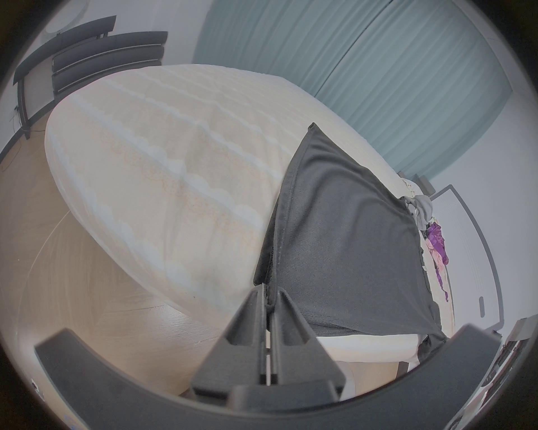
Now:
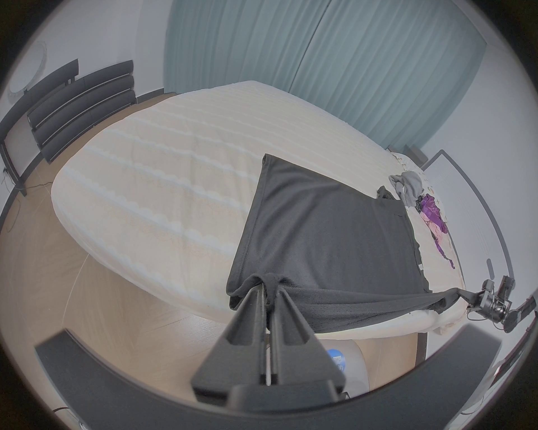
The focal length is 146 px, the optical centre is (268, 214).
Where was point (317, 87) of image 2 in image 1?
[343, 99]
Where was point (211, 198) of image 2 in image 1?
[232, 149]
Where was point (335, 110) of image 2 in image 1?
[355, 125]
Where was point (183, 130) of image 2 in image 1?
[211, 87]
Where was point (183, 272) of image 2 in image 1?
[166, 232]
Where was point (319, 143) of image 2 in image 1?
[344, 144]
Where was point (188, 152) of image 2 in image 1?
[213, 103]
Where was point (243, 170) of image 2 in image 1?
[273, 136]
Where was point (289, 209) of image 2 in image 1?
[323, 190]
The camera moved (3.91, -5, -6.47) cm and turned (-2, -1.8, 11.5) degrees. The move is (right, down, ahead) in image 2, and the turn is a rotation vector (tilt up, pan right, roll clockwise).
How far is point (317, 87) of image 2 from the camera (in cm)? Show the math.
Match in image 1: (343, 99)
Lens distortion: too large to triangulate
Estimated depth ≈ 110.3 cm
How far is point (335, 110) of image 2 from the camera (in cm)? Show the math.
Match in image 1: (355, 125)
Lens distortion: too large to triangulate
Estimated depth ≈ 123.9 cm
